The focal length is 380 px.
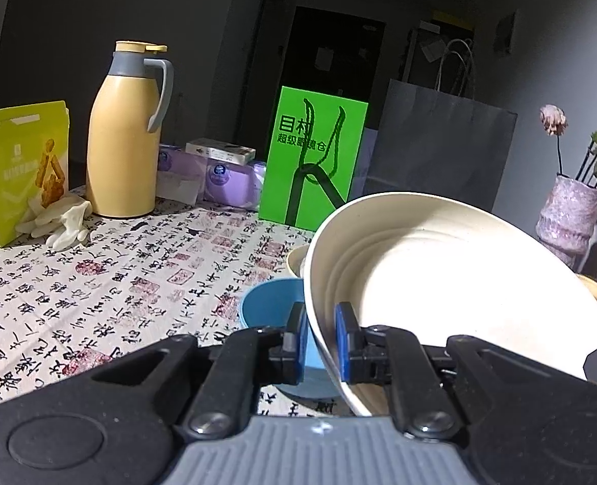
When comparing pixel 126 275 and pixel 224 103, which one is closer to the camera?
pixel 126 275

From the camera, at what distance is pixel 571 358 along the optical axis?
0.179 meters

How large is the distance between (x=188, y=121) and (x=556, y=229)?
112.30 inches

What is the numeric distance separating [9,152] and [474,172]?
79.9 cm

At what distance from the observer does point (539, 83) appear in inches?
60.59

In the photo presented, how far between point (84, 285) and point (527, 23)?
245.3 centimetres

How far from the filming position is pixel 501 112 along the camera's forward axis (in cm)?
61.4

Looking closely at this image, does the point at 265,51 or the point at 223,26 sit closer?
the point at 223,26

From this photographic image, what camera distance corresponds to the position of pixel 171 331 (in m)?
0.403

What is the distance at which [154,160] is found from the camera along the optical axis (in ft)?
2.208

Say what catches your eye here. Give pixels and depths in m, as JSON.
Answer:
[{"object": "open yellow-green carton", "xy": [21, 169], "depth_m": 0.470}, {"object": "bright green bag", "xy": [312, 159], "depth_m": 0.739}, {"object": "table", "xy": [69, 312], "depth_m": 0.380}, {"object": "blue bowl", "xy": [269, 301], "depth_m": 0.405}, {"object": "large cream plate", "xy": [453, 286], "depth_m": 0.220}, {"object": "yellow thermos jug", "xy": [126, 132], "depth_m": 0.592}]

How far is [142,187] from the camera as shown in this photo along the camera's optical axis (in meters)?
0.660

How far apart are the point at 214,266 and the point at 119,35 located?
309.6 centimetres

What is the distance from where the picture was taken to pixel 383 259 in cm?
21.8

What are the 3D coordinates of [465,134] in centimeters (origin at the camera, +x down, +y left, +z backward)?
(-20.3, -31.5, -65.2)

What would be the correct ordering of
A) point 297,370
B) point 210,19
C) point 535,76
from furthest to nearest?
1. point 210,19
2. point 535,76
3. point 297,370

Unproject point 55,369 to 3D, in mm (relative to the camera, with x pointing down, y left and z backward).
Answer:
(126, 236, -300)

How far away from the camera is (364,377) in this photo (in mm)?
105
